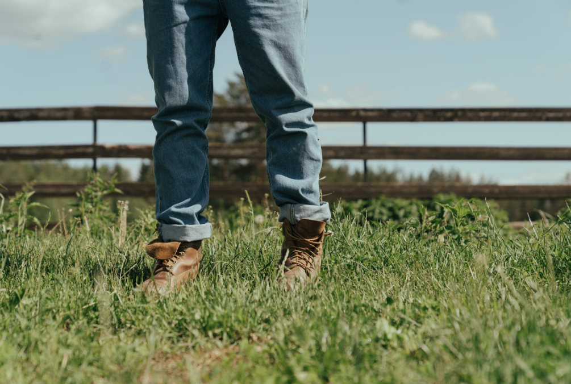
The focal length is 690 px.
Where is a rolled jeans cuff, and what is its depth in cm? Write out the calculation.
Location: (305, 212)
Opposite edges: (279, 213), (330, 212)
Size in the image = √((330 − 279)² + (213 − 212)²) = 51 px
Physical size ≈ 16.4 cm
Distance = focal length × physical size / size in the image = 690 × 16.4 / 51 = 221.9 cm
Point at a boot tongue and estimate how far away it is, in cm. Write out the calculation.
Location: (162, 249)
Opposite edges: (145, 250), (178, 247)
Size in the image = √((178 − 145)² + (250 − 247)²) = 33 px
Physical size ≈ 10.7 cm
Distance = focal length × physical size / size in the image = 690 × 10.7 / 33 = 223.7 cm
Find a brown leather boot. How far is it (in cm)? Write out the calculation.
Location: (302, 251)
Opposite edges: (292, 287), (308, 218)
Size in the image = √((308 − 292)² + (287 − 218)²) = 71 px
Physical size ≈ 22.6 cm
Distance = focal length × physical size / size in the image = 690 × 22.6 / 71 = 219.6 cm
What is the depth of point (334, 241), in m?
2.470
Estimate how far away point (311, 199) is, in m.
2.218
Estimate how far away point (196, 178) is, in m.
2.273
